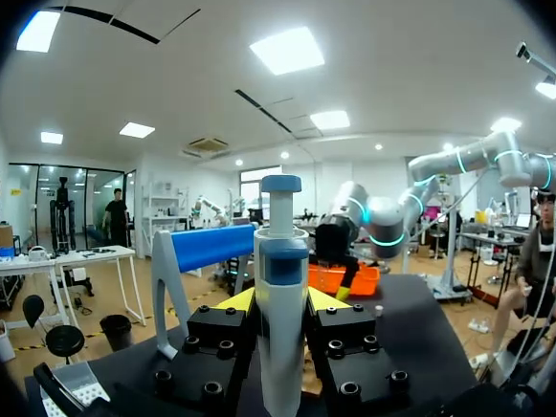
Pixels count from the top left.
Operator: what is distance of the spot at pixel x=276, y=139 to the camera
Reply in plain English.
Robot: The range from the camera to the spot at pixel x=276, y=139 is 13.9 ft.
Operator: what is distance of the orange tray @ x=366, y=282 to the camera
Reply in plain English.
Robot: The range from the camera to the orange tray @ x=366, y=282 is 2.0 ft.
Operator: what is distance of the spot at pixel x=288, y=108 to the camera
Reply in plain English.
Robot: The range from the camera to the spot at pixel x=288, y=108 is 9.4 ft.
Operator: what is distance of the spot at pixel x=128, y=159 to the camera
Reply in plain English.
Robot: The range from the camera to the spot at pixel x=128, y=159 is 14.0 ft.
Operator: what is distance of the spot at pixel x=218, y=116 to the camera
Reply in plain English.
Robot: The range from the camera to the spot at pixel x=218, y=116 is 9.7 ft.
Operator: what is distance of the spot at pixel x=193, y=129 to the camera
Reply in plain English.
Robot: The range from the camera to the spot at pixel x=193, y=129 is 11.0 ft.
Operator: Depth check: which is nearer the camera, the spot at pixel x=255, y=104 or the spot at pixel x=406, y=154? Reply in plain English.
Robot: When the spot at pixel x=255, y=104 and the spot at pixel x=406, y=154 are compared by distance to the camera, the closer is the spot at pixel x=255, y=104.
Operator: What's the as-the-crow-flies distance from the orange tray @ x=366, y=282 to the spot at pixel x=255, y=104? Reply in plain English.
Robot: Measured point to point, the orange tray @ x=366, y=282 and the spot at pixel x=255, y=104 are 9.1 ft apart.
